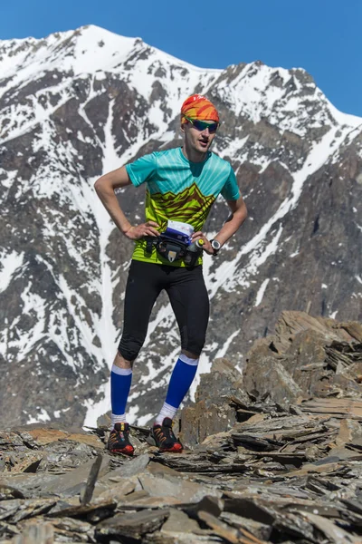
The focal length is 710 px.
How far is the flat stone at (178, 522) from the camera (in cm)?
439.5
